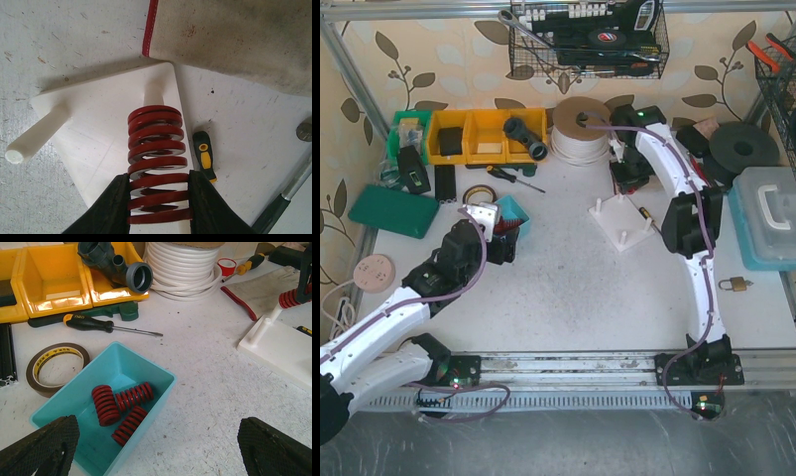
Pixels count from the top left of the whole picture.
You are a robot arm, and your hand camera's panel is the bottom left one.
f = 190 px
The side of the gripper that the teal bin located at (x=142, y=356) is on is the left.
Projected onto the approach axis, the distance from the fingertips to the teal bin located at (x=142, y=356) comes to 16.6cm.
